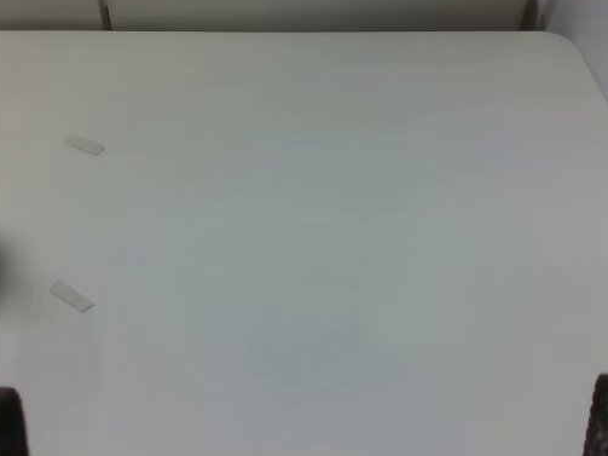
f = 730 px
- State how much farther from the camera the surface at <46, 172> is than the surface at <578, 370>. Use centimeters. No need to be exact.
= 9
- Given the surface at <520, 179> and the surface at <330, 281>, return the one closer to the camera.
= surface at <330, 281>
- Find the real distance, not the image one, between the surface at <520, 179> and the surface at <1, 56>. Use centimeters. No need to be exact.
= 44
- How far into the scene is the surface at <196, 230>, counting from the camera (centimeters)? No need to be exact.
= 51
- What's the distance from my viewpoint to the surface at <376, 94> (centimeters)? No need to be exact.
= 63
